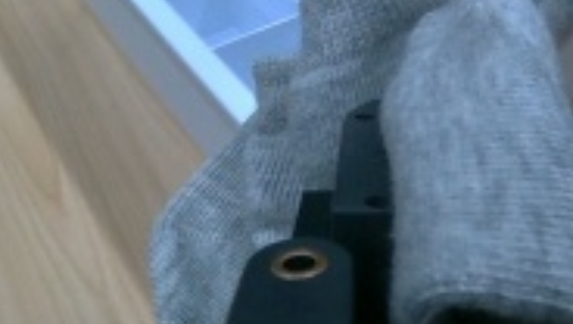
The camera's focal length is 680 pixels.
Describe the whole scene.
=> A black gripper part with a brass-coloured ring around a hole is close to the camera, up against some grey knitted fabric. Behind it is a surface that looks like light wood, and a white-edged container with a bluish inside is at the top. The picture is slightly blurry.
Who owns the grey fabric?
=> The photo can't tell me who owns it.
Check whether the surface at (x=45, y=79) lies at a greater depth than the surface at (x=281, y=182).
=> yep
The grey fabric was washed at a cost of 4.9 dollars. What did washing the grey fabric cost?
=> 4.9 dollars
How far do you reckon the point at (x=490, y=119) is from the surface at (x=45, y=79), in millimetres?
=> 308 millimetres
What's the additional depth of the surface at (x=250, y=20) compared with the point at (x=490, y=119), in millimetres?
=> 272 millimetres
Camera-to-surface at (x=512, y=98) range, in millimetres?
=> 75 millimetres
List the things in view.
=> Grey knitted fabric, black gripper parts, a pale-edged container, a wood-look surface
